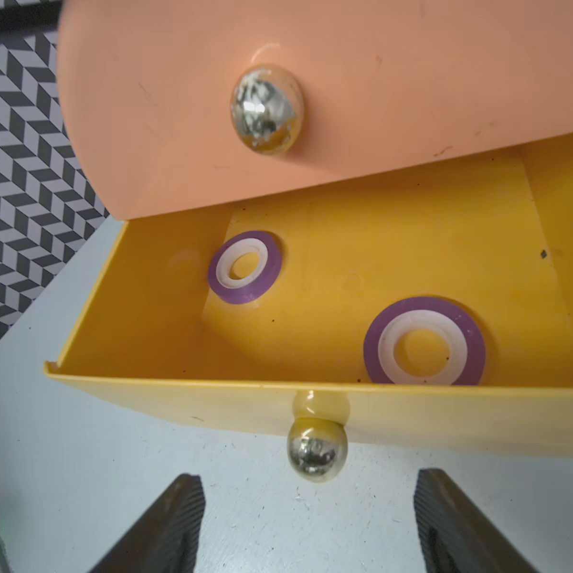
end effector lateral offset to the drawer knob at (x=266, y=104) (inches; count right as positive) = -0.4
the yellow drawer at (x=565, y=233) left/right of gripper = right
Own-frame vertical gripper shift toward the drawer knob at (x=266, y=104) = up
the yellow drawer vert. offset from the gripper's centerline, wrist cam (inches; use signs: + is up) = 1.9
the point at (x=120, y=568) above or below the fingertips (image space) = below
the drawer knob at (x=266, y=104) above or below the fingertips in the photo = above
